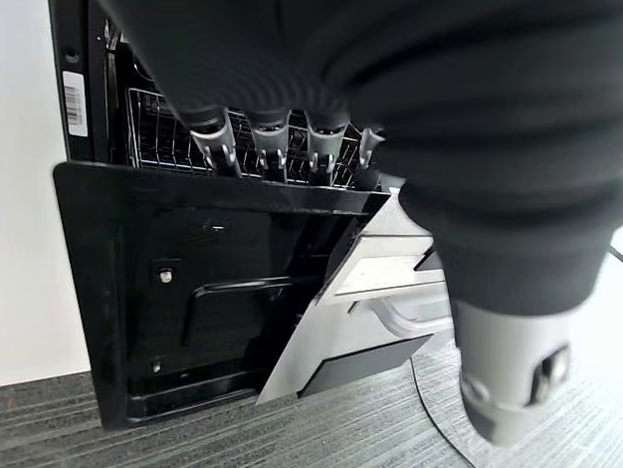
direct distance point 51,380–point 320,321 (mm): 591
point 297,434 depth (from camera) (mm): 632
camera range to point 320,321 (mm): 241
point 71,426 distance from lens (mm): 511
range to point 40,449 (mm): 477
